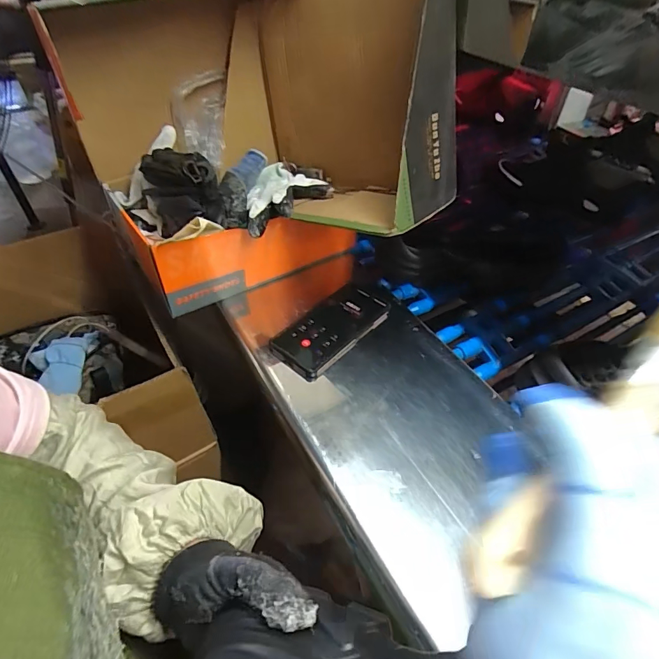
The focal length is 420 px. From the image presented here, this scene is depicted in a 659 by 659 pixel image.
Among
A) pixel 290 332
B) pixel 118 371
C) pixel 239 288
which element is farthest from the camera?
pixel 118 371

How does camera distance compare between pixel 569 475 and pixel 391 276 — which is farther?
pixel 391 276

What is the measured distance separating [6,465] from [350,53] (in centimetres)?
64.1

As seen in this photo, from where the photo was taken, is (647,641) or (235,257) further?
(235,257)

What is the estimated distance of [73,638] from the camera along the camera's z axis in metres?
0.190

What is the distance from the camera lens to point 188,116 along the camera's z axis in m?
0.638

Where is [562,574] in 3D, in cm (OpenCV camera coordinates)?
(7.4, 7.8, 13.3)

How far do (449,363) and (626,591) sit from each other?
0.414 m

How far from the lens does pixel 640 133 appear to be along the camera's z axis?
913 mm

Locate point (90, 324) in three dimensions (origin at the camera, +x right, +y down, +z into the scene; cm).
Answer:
(-52.8, -1.1, 92.0)

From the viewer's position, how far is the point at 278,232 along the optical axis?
1.896ft

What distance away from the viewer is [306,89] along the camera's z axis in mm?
727

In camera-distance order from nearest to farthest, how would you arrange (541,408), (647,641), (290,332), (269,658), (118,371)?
(647,641)
(541,408)
(269,658)
(290,332)
(118,371)

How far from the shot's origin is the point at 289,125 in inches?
32.48

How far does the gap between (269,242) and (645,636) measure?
534 millimetres

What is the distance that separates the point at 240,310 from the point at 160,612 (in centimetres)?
41.3

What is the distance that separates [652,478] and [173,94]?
72.9 cm

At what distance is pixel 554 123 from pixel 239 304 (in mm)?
1149

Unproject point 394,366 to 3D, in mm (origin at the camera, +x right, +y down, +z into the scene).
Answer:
(81, 47, 519)

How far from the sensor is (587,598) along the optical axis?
12.6cm

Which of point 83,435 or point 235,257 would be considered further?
point 235,257

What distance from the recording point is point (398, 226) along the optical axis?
435 mm

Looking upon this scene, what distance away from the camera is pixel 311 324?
55.3 cm
